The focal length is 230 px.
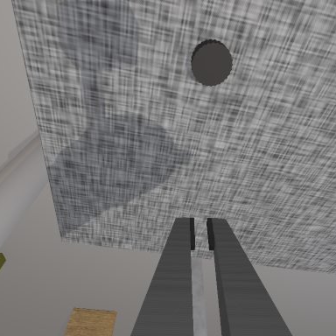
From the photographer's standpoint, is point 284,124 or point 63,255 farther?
point 63,255

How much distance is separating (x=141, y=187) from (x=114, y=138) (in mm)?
70

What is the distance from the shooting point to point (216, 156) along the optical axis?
236 millimetres

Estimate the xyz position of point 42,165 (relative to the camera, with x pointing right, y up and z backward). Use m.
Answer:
(-0.291, 0.008, -0.540)

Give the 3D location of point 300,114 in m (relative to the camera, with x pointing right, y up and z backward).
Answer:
(0.123, 0.050, -0.202)

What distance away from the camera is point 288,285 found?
163.8 centimetres

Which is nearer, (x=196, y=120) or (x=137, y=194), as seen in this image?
(x=196, y=120)

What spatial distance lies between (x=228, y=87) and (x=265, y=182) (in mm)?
122

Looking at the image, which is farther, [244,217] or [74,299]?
[74,299]

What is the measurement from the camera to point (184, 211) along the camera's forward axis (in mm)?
291

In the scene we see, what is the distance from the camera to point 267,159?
23.5 cm

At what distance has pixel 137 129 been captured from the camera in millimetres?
222

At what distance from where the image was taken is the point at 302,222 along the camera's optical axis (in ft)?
0.962

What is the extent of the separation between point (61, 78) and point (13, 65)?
78.2 cm

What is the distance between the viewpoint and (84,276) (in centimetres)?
166.6

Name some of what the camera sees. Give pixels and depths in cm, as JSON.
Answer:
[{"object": "cap", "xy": [211, 62], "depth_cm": 16.5}]

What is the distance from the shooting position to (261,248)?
334 mm

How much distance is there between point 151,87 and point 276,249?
0.976 ft
